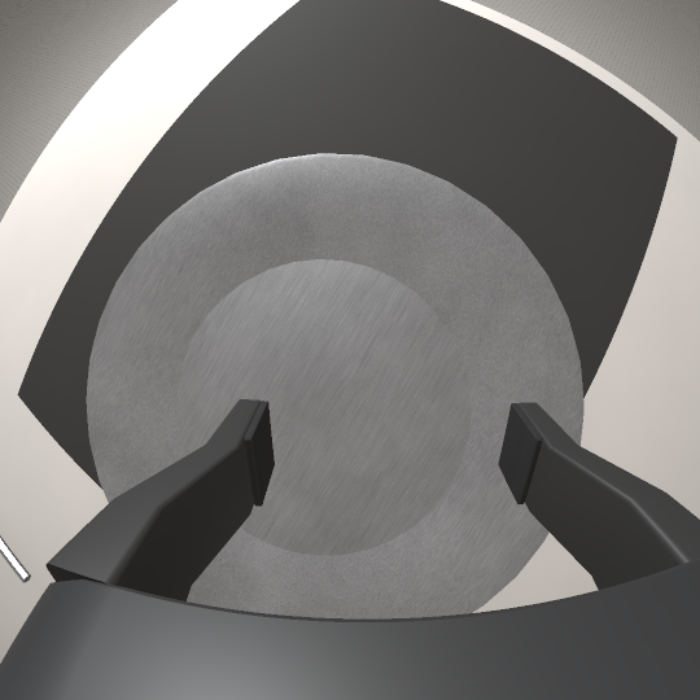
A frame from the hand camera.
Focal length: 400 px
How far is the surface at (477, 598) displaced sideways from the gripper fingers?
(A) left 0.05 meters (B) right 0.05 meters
B
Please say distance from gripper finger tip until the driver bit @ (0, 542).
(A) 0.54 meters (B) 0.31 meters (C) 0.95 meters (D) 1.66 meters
B
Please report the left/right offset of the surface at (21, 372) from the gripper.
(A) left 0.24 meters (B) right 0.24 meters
A
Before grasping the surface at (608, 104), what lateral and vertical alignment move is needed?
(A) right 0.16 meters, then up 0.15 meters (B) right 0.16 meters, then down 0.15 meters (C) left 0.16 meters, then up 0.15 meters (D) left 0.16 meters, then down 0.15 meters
A
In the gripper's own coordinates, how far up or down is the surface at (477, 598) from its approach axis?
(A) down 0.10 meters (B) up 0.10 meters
A
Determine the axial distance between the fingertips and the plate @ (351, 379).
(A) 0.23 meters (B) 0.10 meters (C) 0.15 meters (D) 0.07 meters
D
